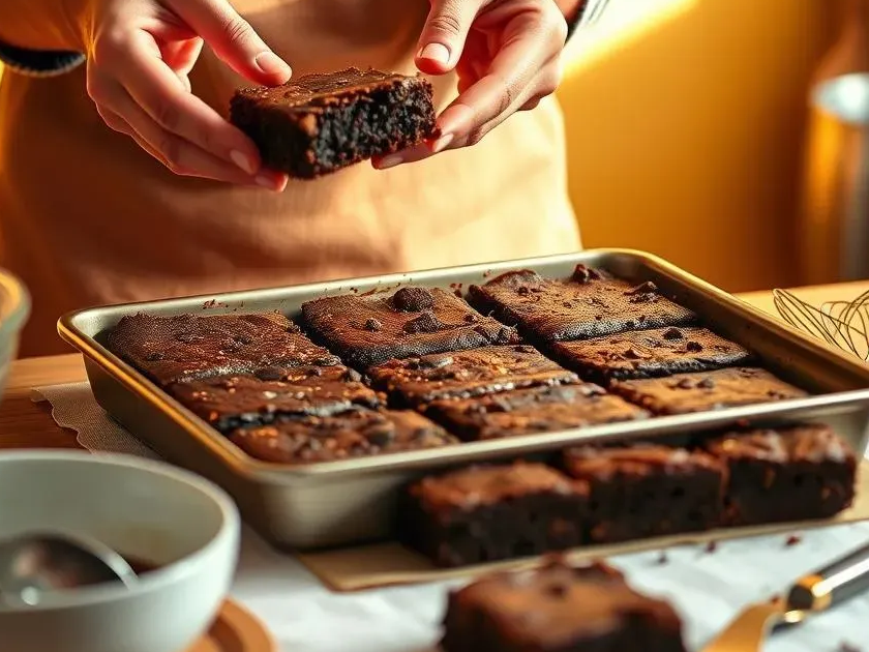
Between the chocolate brownie at (561, 634) and the tray of brownies at (491, 403), which is further from where the shot was taken?
A: the chocolate brownie B: the tray of brownies
Answer: B
Work out how long the cut brownie row at (626, 496) is.
A: 169.1 centimeters B: 77.8 centimeters C: 35.8 centimeters D: 16.5 centimeters
Answer: D
What distance is the cut brownie row at (626, 496) from the camera at?
A: 94.4 centimeters B: 207.2 centimeters C: 43.0 centimeters
Answer: A
Report the depth value at the metal baking pan at (377, 479).
A: 94.0 centimeters B: 307.4 centimeters C: 170.0 centimeters
Answer: A
